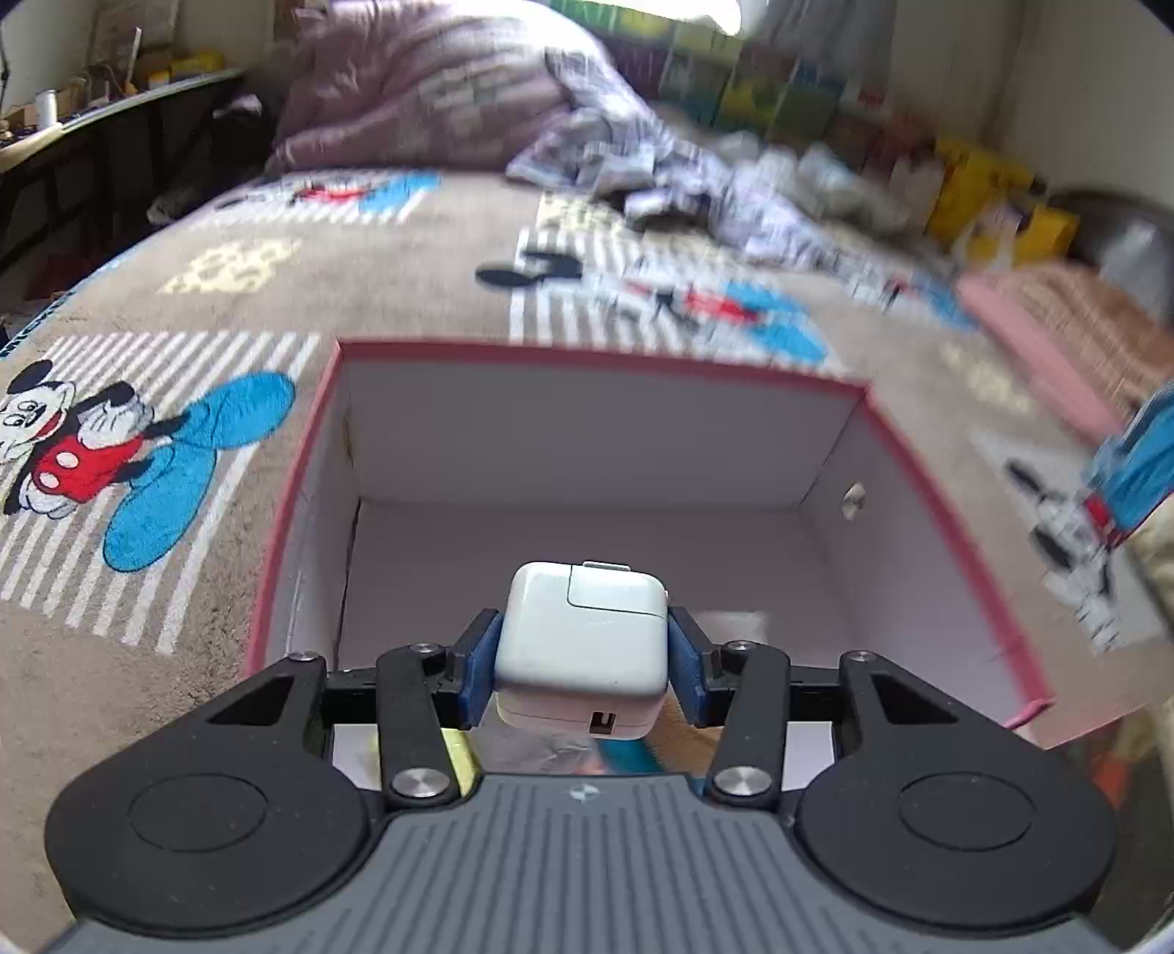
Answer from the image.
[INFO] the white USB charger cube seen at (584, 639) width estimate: 3.9 centimetres
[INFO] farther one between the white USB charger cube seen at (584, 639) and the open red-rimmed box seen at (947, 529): the open red-rimmed box
